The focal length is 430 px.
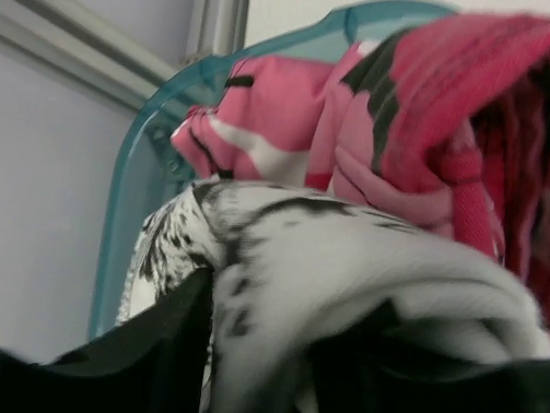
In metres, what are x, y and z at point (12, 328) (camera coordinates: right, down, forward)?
(-0.163, 0.076, 0.253)

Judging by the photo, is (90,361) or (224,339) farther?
(224,339)

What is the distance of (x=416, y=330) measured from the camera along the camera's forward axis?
0.080m

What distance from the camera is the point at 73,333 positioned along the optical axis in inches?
11.24

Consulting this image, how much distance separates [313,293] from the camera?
8.4cm

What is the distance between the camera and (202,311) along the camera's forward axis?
0.115m

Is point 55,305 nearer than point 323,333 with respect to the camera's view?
No

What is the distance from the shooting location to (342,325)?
0.083 metres

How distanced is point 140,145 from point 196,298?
0.719ft

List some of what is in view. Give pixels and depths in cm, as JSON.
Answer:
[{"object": "white trousers", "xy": [359, 268], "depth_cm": 8.4}]

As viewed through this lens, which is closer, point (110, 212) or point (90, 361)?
point (90, 361)

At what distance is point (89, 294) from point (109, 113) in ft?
0.442

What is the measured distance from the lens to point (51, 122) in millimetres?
279

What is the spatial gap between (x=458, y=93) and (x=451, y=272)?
41 millimetres

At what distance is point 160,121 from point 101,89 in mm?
48

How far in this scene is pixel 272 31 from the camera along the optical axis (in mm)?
374

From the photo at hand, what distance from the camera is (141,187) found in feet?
1.012

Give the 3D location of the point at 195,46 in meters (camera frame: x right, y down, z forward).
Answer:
(-0.074, -0.147, 0.395)
